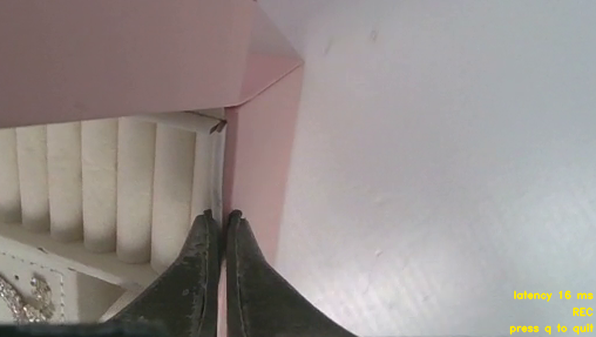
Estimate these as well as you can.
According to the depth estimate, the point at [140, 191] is 183 mm from the camera.
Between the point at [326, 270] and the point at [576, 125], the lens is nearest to the point at [576, 125].
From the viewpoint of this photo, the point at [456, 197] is 208 mm away.
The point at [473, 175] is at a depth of 204 mm.
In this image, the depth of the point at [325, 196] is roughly 222 mm.
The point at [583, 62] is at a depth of 182 mm.
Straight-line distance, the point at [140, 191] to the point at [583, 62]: 159 mm.
